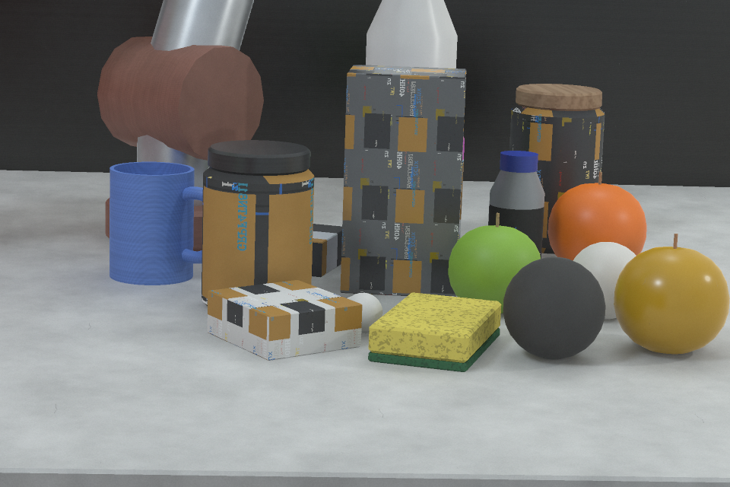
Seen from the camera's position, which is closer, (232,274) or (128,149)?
(232,274)

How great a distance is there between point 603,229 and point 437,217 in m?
0.152

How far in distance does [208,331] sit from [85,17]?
692 mm

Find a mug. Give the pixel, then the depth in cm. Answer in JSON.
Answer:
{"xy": [152, 223], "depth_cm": 131.8}

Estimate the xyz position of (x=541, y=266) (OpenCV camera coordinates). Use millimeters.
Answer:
(117, 15, 1137)

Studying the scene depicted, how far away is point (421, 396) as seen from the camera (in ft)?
3.489

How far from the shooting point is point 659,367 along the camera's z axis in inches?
45.07

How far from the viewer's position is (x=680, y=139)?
1.851m

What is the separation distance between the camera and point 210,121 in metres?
1.440

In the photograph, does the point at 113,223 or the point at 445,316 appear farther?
the point at 113,223

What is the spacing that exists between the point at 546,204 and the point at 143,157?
0.347 m

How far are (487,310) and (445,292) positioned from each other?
0.140 metres

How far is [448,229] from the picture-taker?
1308mm

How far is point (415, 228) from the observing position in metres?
1.309

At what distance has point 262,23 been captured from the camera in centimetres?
180.2

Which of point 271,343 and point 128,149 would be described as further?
point 128,149

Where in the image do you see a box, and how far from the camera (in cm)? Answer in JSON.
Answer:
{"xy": [401, 179], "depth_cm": 130.2}

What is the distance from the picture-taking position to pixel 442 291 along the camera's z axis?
131.8 cm

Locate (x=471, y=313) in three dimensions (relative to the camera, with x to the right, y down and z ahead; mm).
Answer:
(72, 48, 1170)
